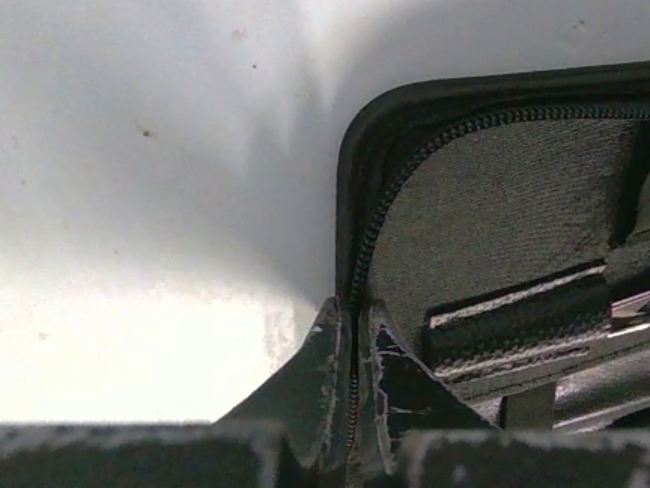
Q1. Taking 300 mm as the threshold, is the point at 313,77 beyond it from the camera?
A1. Nope.

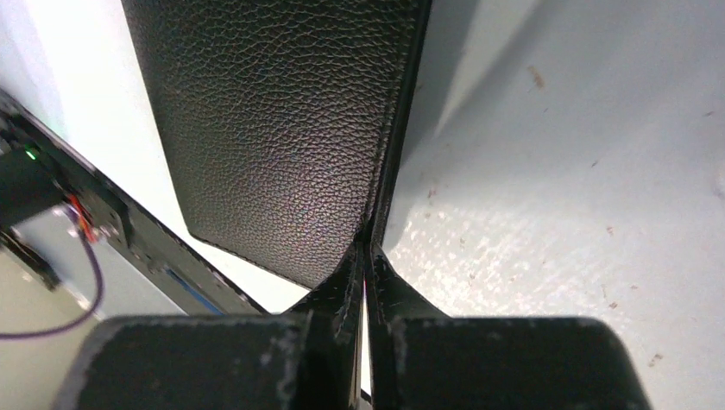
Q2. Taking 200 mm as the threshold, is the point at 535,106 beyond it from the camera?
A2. Nope.

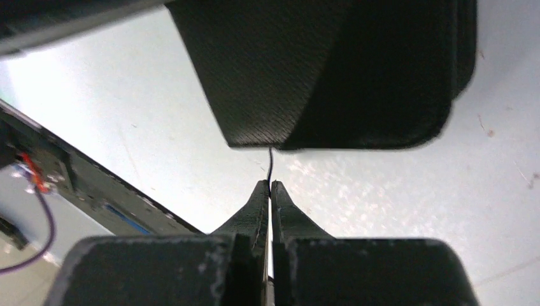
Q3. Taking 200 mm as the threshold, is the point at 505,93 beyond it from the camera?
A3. Nope.

